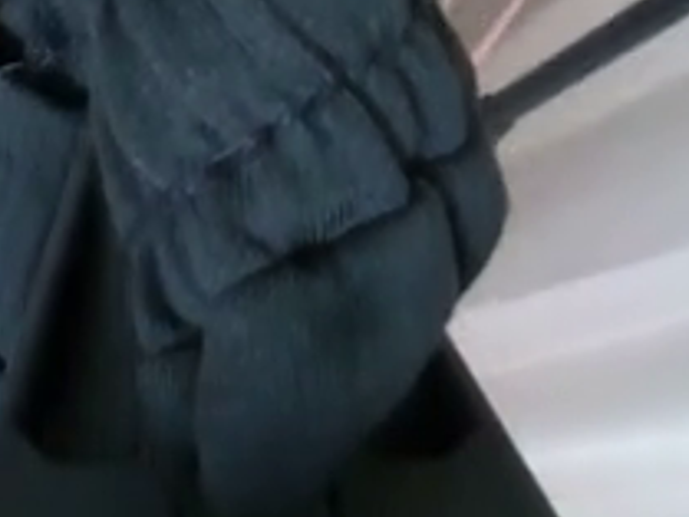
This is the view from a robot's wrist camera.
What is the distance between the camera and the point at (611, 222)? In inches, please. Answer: 40.5
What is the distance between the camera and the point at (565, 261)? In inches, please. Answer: 43.1
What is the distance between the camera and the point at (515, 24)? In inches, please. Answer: 38.5
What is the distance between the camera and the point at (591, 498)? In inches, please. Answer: 49.2
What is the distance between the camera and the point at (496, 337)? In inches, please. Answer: 48.2
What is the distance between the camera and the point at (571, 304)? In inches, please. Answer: 44.0
